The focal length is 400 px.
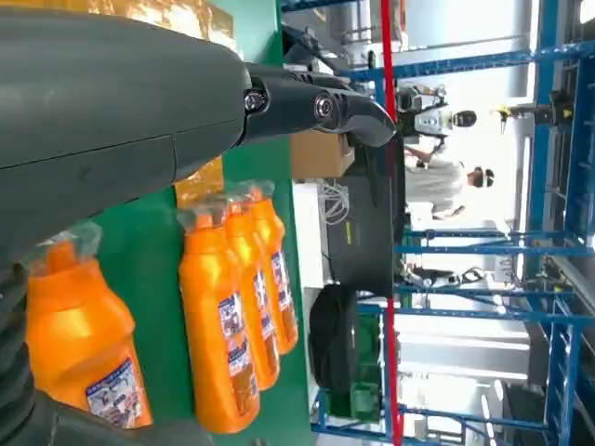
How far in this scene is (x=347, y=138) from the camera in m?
0.84

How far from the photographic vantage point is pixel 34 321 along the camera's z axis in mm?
249

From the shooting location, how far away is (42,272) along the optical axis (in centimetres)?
25.9

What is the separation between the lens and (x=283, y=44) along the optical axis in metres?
0.79

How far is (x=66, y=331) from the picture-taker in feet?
0.83

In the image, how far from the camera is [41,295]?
0.836 ft

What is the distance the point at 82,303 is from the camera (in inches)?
10.42

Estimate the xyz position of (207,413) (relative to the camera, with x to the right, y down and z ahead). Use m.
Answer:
(-0.104, 0.221, 0.457)

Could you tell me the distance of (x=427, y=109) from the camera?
11.594 feet

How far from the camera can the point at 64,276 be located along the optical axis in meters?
0.26
